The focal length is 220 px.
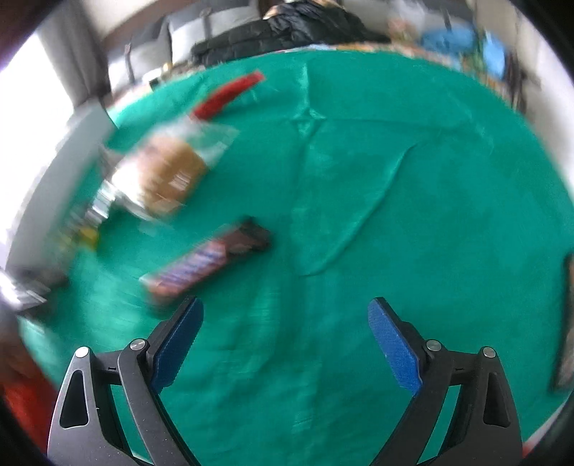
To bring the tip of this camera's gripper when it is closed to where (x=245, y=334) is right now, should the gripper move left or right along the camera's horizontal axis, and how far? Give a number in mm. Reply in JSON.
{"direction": "left", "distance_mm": 26}

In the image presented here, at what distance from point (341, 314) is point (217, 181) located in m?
0.16

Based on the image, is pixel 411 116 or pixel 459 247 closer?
pixel 459 247

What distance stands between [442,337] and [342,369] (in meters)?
0.07

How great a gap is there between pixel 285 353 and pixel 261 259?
0.07 metres

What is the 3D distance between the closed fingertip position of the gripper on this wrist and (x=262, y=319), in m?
0.02

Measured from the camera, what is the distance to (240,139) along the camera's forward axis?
0.23 metres

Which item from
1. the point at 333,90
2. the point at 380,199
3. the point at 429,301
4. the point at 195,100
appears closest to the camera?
the point at 429,301

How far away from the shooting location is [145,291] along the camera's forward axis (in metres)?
0.16

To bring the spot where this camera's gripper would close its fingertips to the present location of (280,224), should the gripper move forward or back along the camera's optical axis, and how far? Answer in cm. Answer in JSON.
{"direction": "forward", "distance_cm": 3.6}

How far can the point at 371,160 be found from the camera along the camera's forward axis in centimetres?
18.2

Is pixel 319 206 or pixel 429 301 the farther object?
pixel 319 206

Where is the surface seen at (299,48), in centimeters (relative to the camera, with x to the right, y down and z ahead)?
(5.9, -72.5, 61.8)

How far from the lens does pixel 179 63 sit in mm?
861

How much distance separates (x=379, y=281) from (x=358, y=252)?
0.082ft

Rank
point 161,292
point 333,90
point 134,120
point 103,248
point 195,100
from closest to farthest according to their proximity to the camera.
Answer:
point 161,292 < point 103,248 < point 333,90 < point 195,100 < point 134,120

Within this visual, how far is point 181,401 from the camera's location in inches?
4.35

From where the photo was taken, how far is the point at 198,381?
0.12 meters

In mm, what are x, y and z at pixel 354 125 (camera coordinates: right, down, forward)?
(76, -121, 210)

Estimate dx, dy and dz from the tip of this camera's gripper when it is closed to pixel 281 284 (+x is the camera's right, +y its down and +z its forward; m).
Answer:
(-0.003, -0.006, 0.014)

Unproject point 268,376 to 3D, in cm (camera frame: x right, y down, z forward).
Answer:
(-0.9, 8.5, 11.6)

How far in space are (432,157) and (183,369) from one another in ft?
0.93

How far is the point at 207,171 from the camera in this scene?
0.21 meters

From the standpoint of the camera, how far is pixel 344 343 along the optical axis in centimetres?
11.8

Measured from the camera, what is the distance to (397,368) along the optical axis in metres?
0.07

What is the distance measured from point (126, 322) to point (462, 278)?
0.886 ft

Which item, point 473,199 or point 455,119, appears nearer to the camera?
point 473,199
